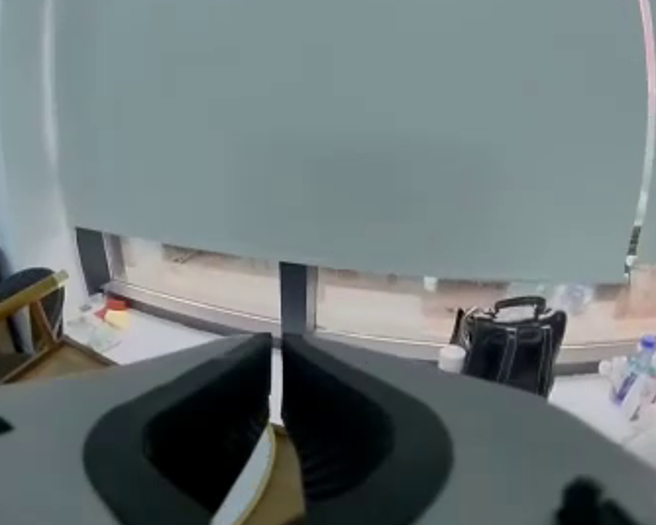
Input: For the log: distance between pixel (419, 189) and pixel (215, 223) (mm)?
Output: 504 mm
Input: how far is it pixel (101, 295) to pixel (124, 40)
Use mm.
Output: 1024 mm
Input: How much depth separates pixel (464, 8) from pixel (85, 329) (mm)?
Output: 477 mm
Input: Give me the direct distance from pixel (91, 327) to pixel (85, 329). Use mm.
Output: 24 mm
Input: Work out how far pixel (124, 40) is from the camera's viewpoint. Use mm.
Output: 560 mm
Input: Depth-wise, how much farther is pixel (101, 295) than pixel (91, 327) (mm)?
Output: 144 mm
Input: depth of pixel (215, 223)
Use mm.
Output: 731 mm
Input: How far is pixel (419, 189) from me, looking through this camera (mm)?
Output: 607 mm
